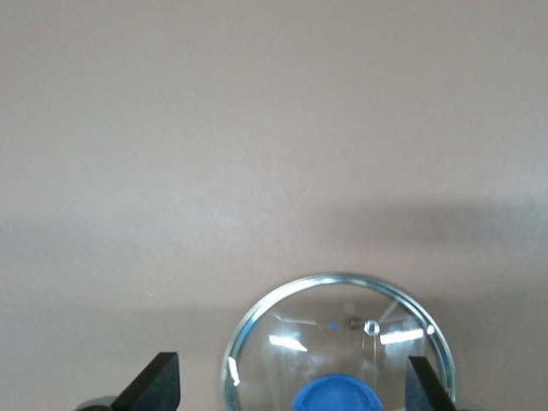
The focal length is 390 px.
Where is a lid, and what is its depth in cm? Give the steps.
Location: (315, 361)
Edge pixels: (223, 370), (455, 370)
Span in pixels = 455 - 223 = 232 px
Physical span: about 17.0 cm
Distance from the camera = focal length * physical span / span in pixels = 390 * 17.0 / 232 = 28.6 cm
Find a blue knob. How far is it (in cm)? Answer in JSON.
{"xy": [337, 407], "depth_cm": 23.1}
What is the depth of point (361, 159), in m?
0.279
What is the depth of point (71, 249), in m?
0.291
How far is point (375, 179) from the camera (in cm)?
27.9
